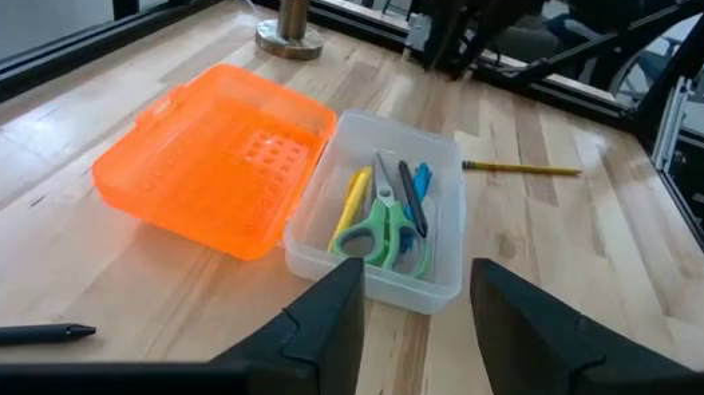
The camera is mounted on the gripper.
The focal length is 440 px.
After rotating the image a quarter turn to the right, would the yellow pen near (x=356, y=190) sit above or below the orange lid near (x=208, y=169)?
Below.
Coming at the pencil near (x=483, y=166) from the side opposite the gripper: is that from the right or left in the image?
Right.
Which direction, right or left as seen in the image, should the pencil near (x=483, y=166) be nudged to get it farther from the yellow pen near (x=356, y=190)?
Right.
Suppose a toy car drives from the orange lid near (x=208, y=169) straight to the photo's right side. Does it have to cross the middle of the photo?
Yes.
